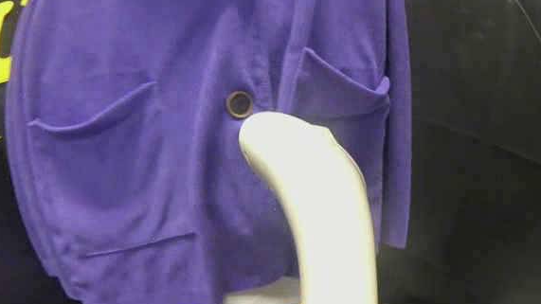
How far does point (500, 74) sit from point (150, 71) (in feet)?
2.003

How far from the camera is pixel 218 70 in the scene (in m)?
0.223

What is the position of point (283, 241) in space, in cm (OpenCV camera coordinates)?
(0.9, 8.5, 24.9)

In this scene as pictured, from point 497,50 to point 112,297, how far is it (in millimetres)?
768

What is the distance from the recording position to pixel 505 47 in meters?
0.458

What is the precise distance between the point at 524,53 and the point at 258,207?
1.913 ft

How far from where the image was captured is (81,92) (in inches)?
8.43

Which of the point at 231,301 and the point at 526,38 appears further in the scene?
the point at 526,38

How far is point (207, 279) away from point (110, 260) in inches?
3.64

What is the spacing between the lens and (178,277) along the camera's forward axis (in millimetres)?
252

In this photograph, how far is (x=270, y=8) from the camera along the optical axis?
22.4cm

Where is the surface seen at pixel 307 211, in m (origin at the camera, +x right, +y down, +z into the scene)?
(0.015, 0.028, 0.126)

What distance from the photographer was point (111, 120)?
0.222 m

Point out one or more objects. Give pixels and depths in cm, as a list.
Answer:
- cream steamer handle [329,280]: 10.7 cm
- purple jacket [177,110]: 23.1 cm

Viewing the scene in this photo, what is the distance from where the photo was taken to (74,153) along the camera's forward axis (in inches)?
8.67

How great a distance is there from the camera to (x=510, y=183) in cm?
47.2

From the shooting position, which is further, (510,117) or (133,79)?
(510,117)
